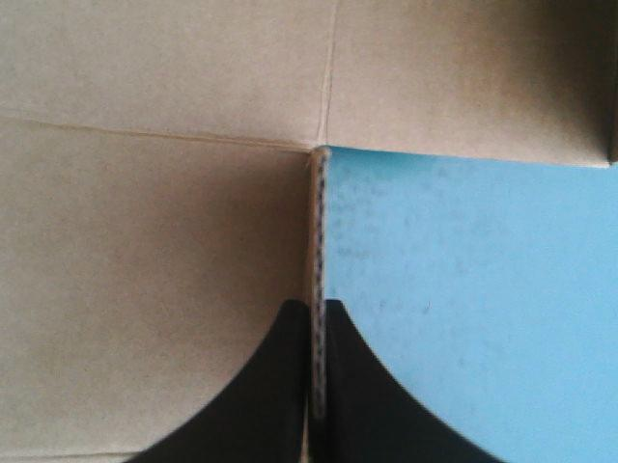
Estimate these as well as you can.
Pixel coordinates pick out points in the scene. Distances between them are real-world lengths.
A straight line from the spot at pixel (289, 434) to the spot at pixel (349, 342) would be 0.032 meters long.
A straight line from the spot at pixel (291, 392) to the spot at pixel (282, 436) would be 0.014 meters long.
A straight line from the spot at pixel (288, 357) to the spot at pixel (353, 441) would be 0.028 meters long.
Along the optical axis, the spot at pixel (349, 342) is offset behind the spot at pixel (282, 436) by 0.031 meters.
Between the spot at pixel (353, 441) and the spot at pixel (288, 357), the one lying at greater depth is the spot at pixel (288, 357).
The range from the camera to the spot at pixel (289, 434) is 0.067 meters.
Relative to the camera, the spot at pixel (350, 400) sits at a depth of 0.076 meters.
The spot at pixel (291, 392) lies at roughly 0.079 meters from the camera.
